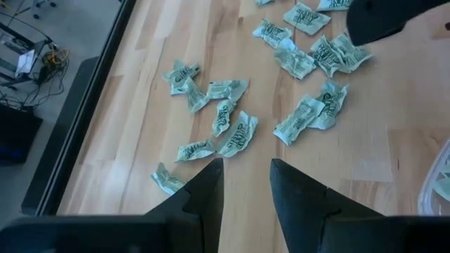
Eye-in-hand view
Query: After rotating the picture half a turn, is the green-white paper packet located at x=235, y=141 on the right or left of the pale green packet located at x=333, y=92?
Result: right
Query: Sorting the pale green packet located at x=333, y=92 and the green-white paper packet located at x=235, y=141 by pixel row counted from the top, smallest first, which ends up first in the list: the green-white paper packet located at x=235, y=141 or the pale green packet located at x=333, y=92?
Result: the pale green packet
Query: When a scanner sweeps this picture from top to bottom, does it reach the pale green packet located at x=333, y=92 later than the green-white paper packet located at x=235, y=141?
Result: no
Query: Coming at the green-white paper packet located at x=235, y=141 from the same side as the pale green packet located at x=333, y=92: is that the right or left in the camera image?
Result: right
